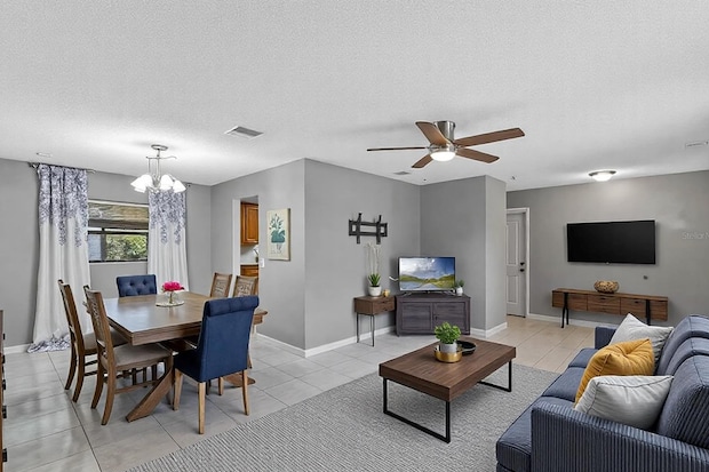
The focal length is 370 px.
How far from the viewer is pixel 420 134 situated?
3421mm

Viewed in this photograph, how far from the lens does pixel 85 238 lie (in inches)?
200

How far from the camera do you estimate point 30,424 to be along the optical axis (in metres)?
2.79

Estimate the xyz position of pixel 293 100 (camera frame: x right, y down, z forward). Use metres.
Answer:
(-0.44, -0.98, 2.65)

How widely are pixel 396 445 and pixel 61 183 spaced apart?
207 inches

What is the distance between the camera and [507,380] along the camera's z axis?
146 inches

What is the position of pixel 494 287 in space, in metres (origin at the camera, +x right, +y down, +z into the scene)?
(2.16, 0.79, 5.65)

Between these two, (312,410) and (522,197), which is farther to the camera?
(522,197)

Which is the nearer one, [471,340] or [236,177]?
[471,340]

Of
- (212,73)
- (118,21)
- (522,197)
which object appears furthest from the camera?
(522,197)

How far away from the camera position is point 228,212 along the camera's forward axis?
6048mm

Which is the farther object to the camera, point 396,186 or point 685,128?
point 396,186

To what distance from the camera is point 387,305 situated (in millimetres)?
5198

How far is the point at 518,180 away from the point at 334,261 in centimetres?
327

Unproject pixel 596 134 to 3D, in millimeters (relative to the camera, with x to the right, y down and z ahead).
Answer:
(2266, -953, 3430)

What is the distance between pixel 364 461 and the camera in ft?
7.72

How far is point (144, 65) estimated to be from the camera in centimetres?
214

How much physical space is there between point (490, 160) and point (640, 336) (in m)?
1.85

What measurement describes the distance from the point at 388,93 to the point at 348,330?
340cm

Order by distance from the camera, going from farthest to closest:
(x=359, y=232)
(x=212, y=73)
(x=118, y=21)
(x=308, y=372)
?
(x=359, y=232), (x=308, y=372), (x=212, y=73), (x=118, y=21)

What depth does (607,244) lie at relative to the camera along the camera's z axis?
5850 millimetres

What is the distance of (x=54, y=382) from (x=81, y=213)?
2400 mm

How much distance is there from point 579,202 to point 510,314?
7.78ft
